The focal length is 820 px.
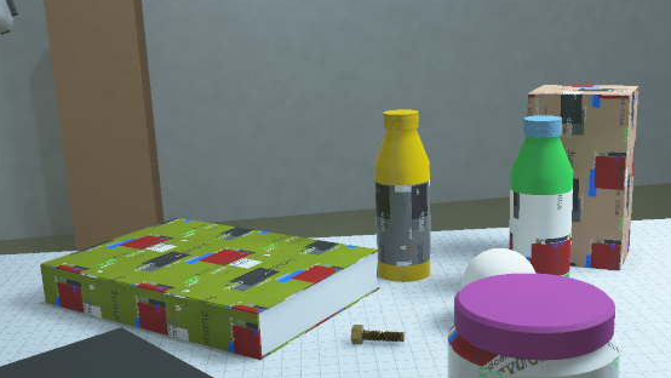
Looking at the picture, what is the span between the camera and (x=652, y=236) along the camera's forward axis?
0.812m

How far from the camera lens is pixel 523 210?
2.161 ft

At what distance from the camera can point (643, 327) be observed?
0.596 metres

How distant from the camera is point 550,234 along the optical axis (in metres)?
0.656

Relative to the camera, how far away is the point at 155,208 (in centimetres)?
291.5

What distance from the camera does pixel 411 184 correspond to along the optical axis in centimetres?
69.5

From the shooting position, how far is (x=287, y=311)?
0.595 metres

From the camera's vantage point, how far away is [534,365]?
1.096ft

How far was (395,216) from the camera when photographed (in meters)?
0.702
